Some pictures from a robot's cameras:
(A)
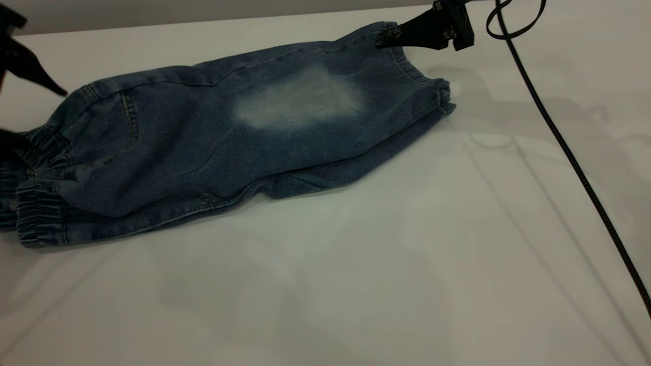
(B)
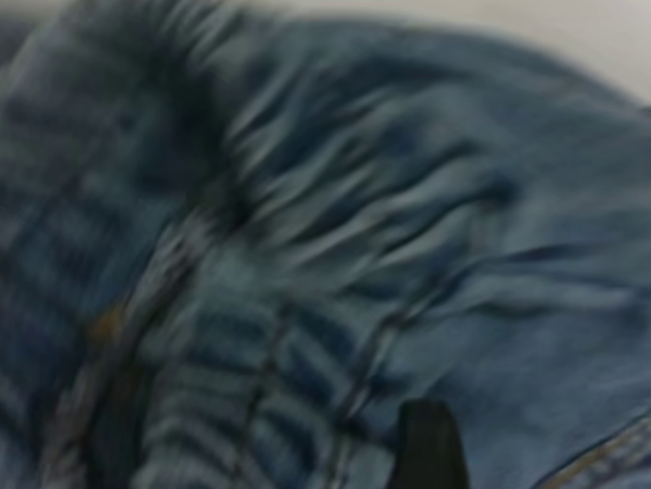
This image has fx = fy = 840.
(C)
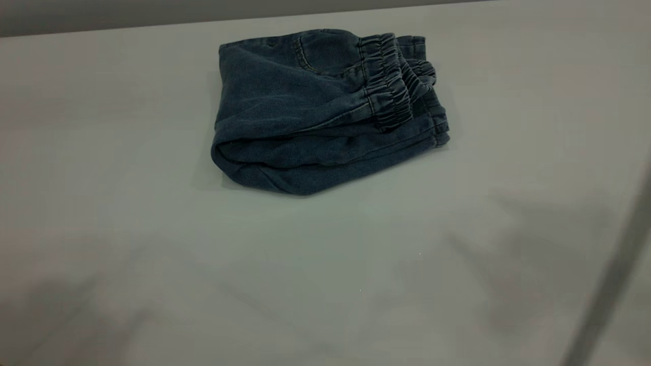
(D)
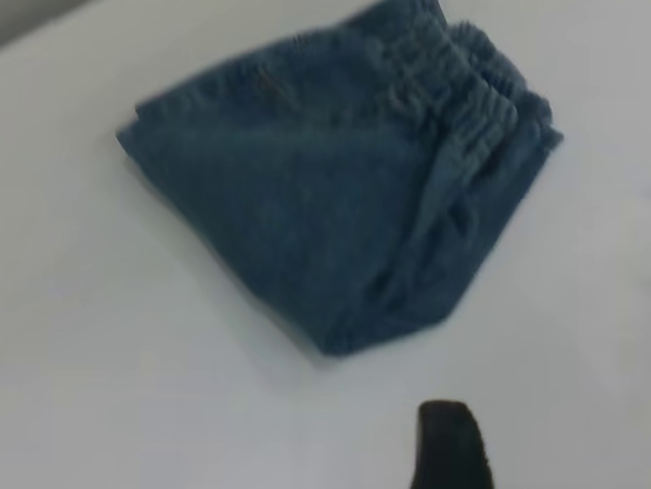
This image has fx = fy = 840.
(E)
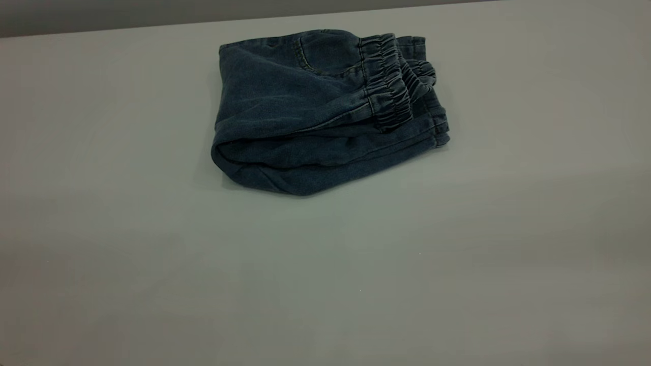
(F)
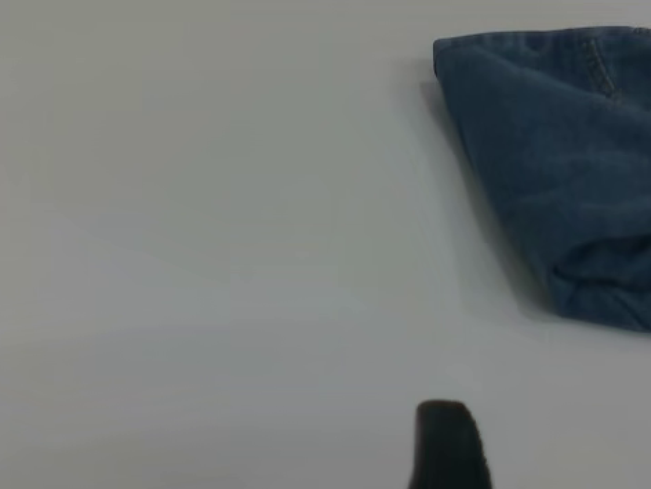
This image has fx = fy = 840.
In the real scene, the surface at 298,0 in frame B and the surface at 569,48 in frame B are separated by 92 mm, point to point.
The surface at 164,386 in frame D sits 565 mm from the camera.
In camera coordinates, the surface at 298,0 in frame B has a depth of 206 mm.
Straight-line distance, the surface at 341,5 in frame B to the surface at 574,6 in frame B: 80 mm.
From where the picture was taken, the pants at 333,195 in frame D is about 570 mm away.
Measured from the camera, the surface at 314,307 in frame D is 541 mm away.
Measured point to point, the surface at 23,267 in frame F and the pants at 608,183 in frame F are 365 mm apart.
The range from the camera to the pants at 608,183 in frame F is 535 mm.
